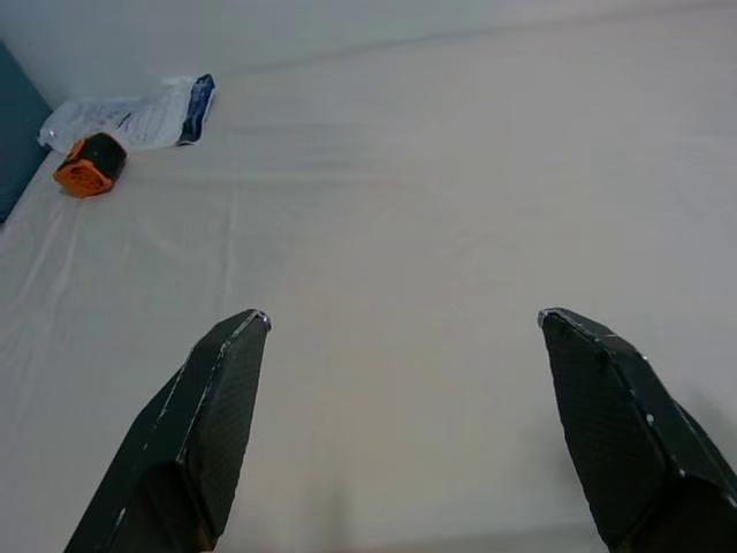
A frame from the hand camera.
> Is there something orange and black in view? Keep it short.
Yes, toward the upper left
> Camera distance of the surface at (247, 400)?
94mm
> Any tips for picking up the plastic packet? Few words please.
Pinch gently, avoid tearing it
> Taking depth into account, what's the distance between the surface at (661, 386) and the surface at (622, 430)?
10mm
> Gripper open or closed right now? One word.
Open
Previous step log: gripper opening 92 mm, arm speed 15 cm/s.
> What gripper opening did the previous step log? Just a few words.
92 mm
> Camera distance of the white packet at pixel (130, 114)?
894mm
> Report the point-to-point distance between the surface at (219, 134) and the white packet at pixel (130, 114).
230mm
